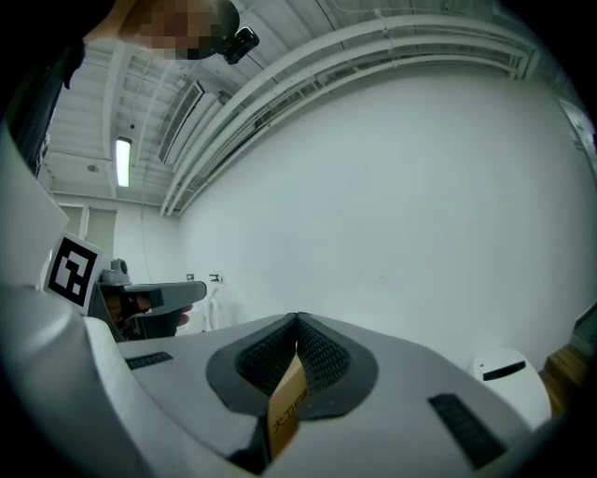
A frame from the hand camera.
Query: Could you estimate how far the spot at (291, 299) is from the camera in cm?
Result: about 102.3 centimetres
Query: Who's closer to the camera, the spot at (229, 168) or the spot at (266, 253)?
Result: the spot at (266, 253)
Query: Please report the distance between the lens and the spot at (296, 263). (Unit: cm)
Result: about 102.4 centimetres
Query: Could you work out the distance between the spot at (237, 248) and the spot at (256, 171) in cm?
Result: about 84.0 centimetres
Query: Give me the depth of the spot at (237, 248). (Unit: cm)
Result: about 142.1 centimetres
